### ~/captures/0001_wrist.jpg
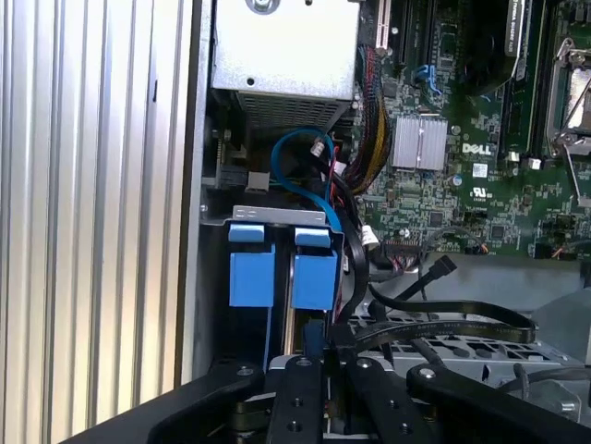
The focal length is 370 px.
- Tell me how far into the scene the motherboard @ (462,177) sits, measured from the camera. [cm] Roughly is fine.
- 32 cm
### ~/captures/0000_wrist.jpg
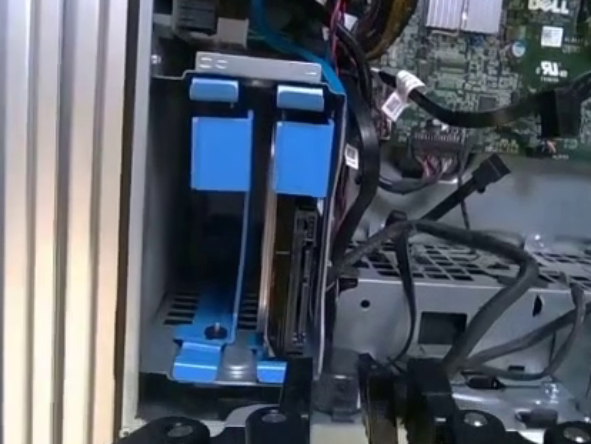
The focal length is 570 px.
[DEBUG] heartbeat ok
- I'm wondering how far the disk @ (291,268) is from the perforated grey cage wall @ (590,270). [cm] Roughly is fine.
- 21 cm
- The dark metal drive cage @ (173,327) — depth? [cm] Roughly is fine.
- 26 cm
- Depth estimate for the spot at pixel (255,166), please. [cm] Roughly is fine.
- 22 cm
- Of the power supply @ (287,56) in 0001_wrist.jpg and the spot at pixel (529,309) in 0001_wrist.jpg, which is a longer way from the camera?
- the spot at pixel (529,309) in 0001_wrist.jpg
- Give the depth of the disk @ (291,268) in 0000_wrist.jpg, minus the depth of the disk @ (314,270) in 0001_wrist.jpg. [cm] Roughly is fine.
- 4 cm
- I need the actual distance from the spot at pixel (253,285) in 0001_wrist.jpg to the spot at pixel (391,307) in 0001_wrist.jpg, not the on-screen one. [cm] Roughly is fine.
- 18 cm
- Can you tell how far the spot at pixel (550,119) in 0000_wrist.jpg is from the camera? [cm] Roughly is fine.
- 34 cm
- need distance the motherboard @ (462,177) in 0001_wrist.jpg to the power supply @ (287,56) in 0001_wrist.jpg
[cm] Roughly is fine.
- 22 cm
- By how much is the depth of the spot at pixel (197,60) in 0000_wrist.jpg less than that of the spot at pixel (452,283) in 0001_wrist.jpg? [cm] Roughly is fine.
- 14 cm
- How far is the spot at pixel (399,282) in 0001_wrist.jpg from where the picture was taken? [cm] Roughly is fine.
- 33 cm
